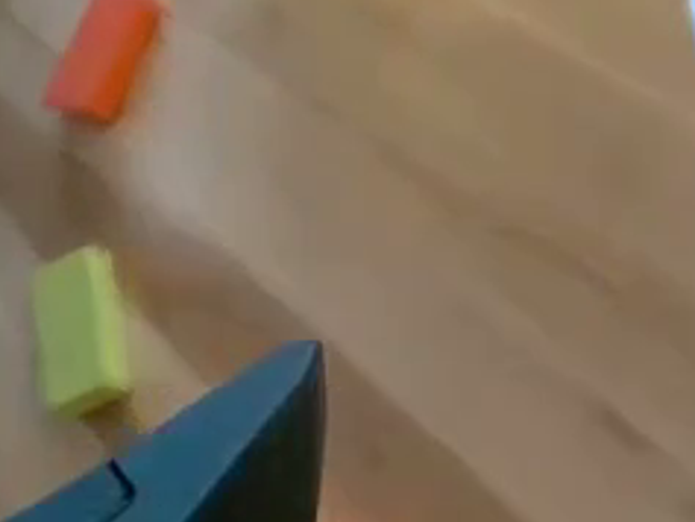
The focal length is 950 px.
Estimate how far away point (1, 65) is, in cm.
46.3
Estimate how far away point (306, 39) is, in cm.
40.3
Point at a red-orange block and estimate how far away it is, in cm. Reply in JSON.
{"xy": [118, 33], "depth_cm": 42.4}
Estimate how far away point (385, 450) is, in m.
0.323
